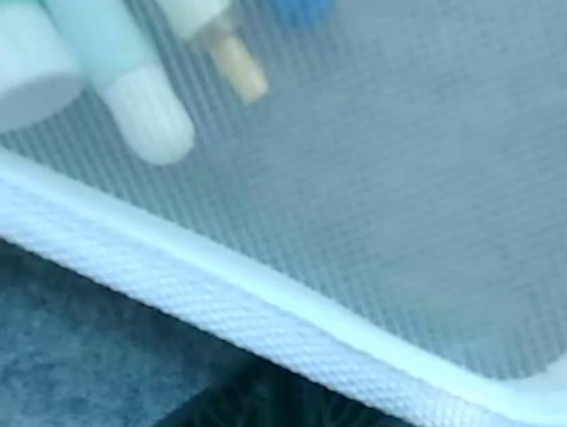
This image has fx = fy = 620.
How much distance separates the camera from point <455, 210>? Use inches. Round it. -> Approximately 4 in.
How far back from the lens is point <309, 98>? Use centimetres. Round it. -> Approximately 11 cm.
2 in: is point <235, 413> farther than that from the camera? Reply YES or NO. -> YES.
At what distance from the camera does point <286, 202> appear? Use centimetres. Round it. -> Approximately 11 cm.
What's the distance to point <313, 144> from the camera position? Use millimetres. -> Approximately 111 mm.
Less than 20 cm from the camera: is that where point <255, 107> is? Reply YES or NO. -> YES.
